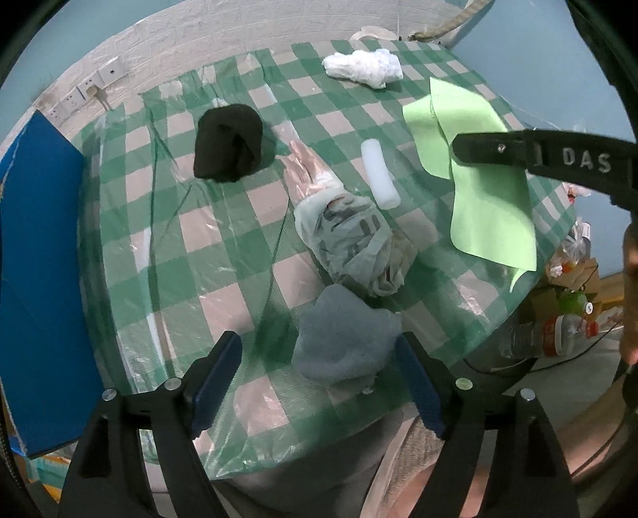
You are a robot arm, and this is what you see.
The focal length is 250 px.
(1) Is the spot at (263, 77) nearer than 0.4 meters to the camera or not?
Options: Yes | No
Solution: Yes
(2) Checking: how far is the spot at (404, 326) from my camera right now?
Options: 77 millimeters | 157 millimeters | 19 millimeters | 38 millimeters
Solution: 157 millimeters
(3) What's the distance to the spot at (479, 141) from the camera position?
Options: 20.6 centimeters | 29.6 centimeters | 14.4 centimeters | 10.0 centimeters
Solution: 10.0 centimeters
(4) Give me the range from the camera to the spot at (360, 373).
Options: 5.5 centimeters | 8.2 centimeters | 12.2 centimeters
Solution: 12.2 centimeters
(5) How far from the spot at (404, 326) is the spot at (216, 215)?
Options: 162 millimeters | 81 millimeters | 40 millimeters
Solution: 162 millimeters
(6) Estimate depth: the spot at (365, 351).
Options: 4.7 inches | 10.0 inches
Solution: 4.7 inches
